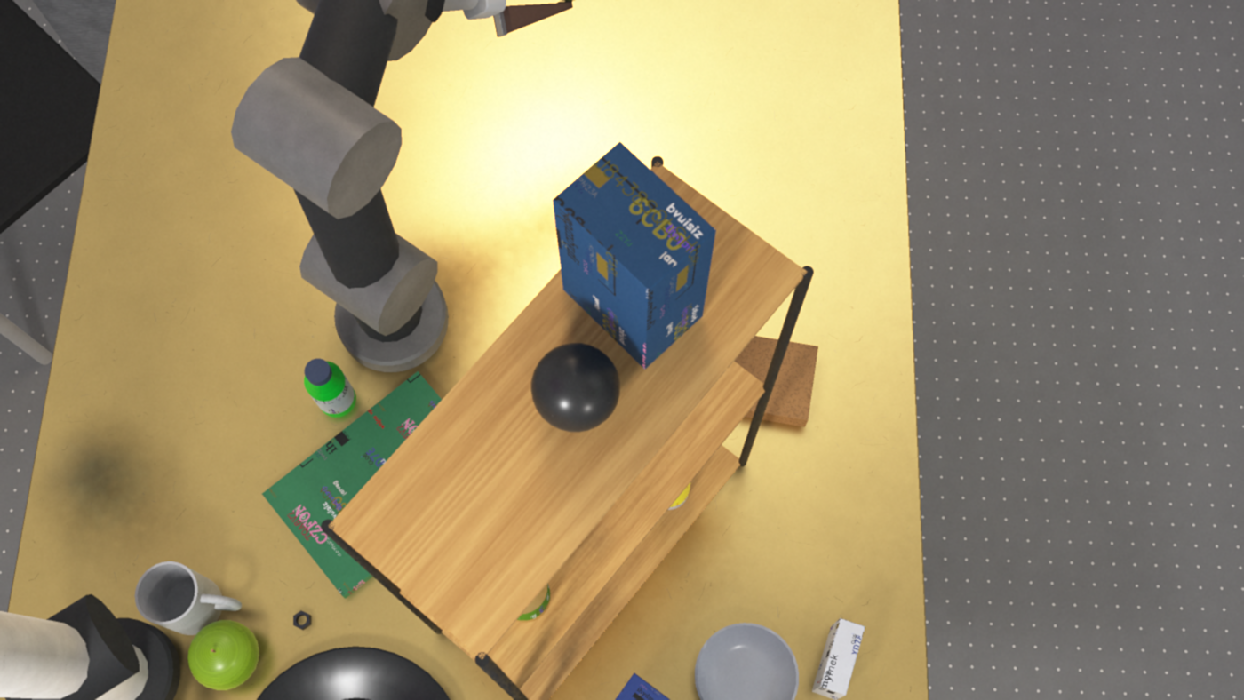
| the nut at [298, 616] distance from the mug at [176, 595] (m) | 0.15 |
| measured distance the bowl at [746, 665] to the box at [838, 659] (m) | 0.12 |
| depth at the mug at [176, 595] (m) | 1.59 |
